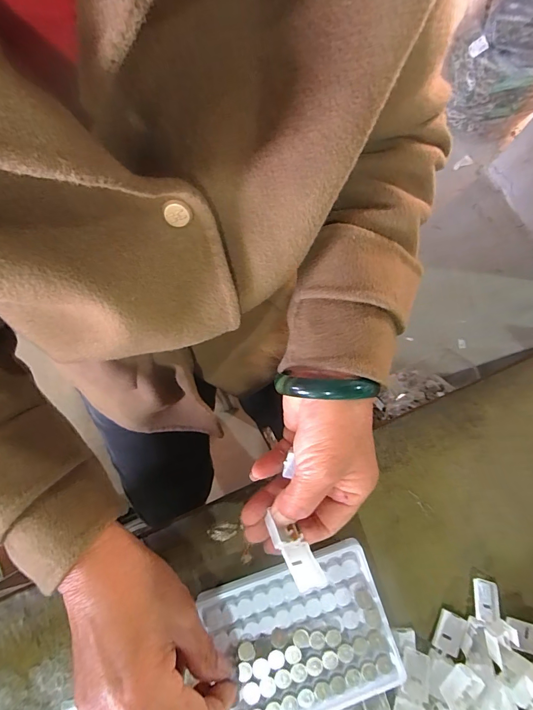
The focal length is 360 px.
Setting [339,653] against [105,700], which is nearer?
[105,700]

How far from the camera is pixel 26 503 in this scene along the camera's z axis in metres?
0.22

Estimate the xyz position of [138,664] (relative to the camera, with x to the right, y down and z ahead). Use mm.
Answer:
(-70, 168, 198)

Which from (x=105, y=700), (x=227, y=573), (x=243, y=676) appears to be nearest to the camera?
(x=105, y=700)

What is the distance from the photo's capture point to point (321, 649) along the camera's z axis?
0.25 meters

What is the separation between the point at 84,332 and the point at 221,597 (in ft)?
0.68

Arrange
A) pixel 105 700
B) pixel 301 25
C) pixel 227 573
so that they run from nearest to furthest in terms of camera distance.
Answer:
pixel 301 25, pixel 105 700, pixel 227 573

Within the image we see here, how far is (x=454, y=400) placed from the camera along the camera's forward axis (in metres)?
0.31

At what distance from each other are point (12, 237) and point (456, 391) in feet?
1.07

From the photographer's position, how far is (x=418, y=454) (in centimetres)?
30.1

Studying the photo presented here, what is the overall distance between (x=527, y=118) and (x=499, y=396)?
47.94 inches

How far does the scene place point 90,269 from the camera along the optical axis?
0.581ft

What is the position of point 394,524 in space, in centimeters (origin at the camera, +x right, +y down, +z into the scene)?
(10.3, 13.6, 29.2)

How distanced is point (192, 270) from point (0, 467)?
0.557 ft

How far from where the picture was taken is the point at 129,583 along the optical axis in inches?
8.63

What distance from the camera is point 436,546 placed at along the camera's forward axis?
28.9 cm

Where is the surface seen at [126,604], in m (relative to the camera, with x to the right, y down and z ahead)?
(-0.082, 0.146, 0.213)

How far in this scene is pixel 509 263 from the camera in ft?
3.67

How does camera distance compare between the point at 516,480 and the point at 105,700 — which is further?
the point at 516,480

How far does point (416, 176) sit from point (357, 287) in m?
0.10

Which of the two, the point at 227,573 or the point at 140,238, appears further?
the point at 227,573

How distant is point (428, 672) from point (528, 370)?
24.8 cm

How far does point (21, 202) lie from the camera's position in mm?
165
